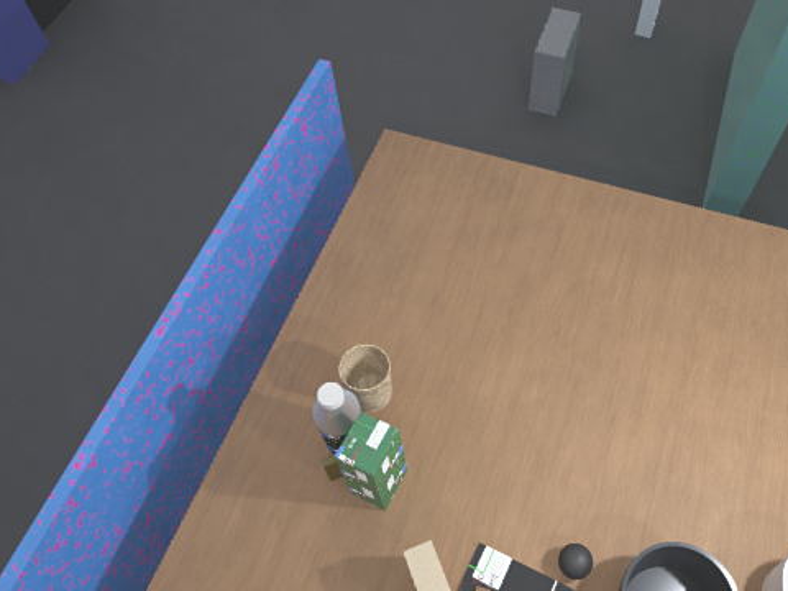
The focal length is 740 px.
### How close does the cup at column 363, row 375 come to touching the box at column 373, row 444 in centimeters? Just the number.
6

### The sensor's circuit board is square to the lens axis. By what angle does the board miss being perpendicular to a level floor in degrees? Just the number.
59

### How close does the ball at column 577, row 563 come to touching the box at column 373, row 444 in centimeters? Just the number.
22

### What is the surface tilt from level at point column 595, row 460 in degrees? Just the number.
0

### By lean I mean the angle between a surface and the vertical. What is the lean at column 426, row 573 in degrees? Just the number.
90

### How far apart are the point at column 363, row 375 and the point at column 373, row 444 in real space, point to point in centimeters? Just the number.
22

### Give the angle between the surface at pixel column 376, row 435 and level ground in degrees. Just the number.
0

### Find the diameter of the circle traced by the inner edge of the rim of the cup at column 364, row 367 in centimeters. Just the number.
6

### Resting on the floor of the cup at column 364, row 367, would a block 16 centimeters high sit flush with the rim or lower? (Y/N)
N

